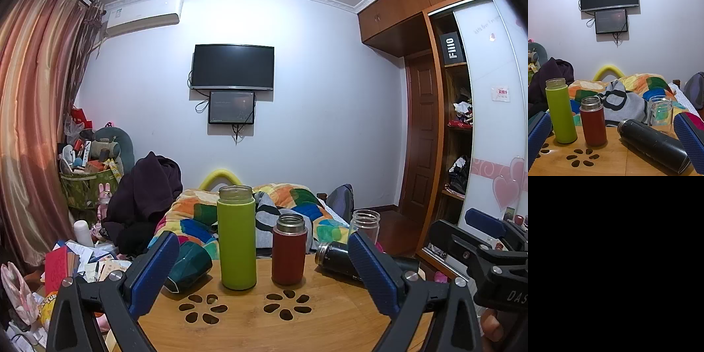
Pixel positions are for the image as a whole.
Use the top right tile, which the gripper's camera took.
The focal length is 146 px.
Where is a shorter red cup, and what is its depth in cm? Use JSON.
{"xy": [594, 121], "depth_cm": 33.9}
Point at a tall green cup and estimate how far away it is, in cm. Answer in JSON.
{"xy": [560, 111], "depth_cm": 35.4}
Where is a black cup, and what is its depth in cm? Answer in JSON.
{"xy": [653, 145], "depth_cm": 26.7}
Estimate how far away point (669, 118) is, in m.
0.332
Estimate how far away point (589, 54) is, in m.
1.922
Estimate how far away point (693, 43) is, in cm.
171.5
